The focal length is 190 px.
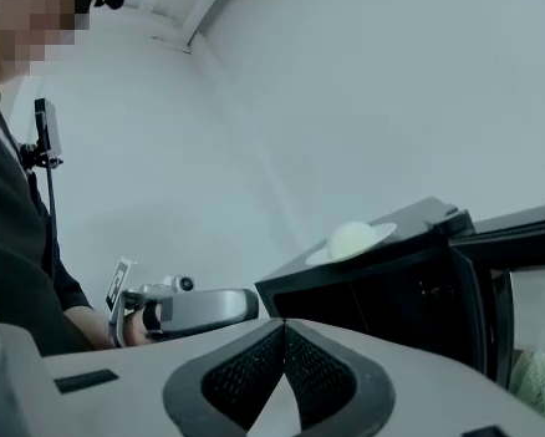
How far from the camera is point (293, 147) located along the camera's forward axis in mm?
837

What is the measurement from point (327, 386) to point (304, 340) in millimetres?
25

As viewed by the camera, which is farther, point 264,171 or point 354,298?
point 264,171

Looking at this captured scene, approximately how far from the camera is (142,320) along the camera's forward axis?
135 mm

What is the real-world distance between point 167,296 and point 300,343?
109 millimetres

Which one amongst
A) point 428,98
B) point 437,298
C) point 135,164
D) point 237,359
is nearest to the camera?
point 237,359

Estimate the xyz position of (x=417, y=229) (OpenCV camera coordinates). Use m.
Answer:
(0.185, 0.012, 0.202)

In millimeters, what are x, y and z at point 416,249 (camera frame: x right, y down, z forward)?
(171, 35, 187)

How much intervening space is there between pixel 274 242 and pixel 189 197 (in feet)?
1.450

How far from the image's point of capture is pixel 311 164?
31.28 inches

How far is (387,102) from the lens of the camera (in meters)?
0.571

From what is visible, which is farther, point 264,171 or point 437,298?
point 264,171

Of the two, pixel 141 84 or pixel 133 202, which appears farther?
pixel 141 84

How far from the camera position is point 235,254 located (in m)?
0.778

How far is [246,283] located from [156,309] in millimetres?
649

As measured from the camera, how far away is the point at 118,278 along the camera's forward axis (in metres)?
0.163

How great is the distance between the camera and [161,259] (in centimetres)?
59.2

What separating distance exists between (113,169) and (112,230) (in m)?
0.241

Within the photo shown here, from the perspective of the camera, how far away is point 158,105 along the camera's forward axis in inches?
32.01

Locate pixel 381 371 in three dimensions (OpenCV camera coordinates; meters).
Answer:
(0.038, 0.053, 0.048)

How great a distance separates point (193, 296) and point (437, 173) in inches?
29.97

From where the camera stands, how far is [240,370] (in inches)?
2.65

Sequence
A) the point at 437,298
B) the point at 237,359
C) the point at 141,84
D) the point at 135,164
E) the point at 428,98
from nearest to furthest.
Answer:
the point at 237,359 → the point at 437,298 → the point at 428,98 → the point at 135,164 → the point at 141,84
